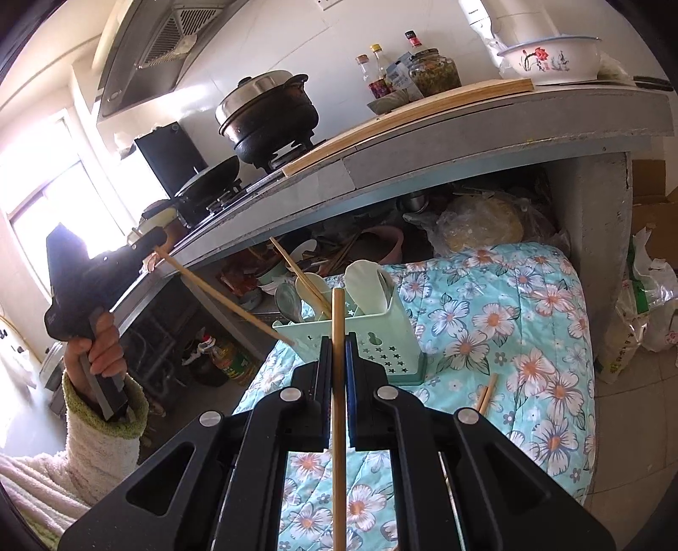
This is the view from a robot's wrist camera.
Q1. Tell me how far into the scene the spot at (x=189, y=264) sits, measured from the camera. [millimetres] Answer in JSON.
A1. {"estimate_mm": 841}

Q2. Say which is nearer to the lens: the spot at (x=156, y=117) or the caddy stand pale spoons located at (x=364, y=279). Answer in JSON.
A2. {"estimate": "caddy stand pale spoons located at (x=364, y=279)"}

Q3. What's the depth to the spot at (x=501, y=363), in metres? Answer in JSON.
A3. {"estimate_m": 0.277}

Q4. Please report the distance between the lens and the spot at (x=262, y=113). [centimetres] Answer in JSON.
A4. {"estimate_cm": 55.0}

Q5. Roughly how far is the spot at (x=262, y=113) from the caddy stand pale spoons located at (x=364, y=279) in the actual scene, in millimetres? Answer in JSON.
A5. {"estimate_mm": 530}

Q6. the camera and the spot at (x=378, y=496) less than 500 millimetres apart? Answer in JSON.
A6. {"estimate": true}

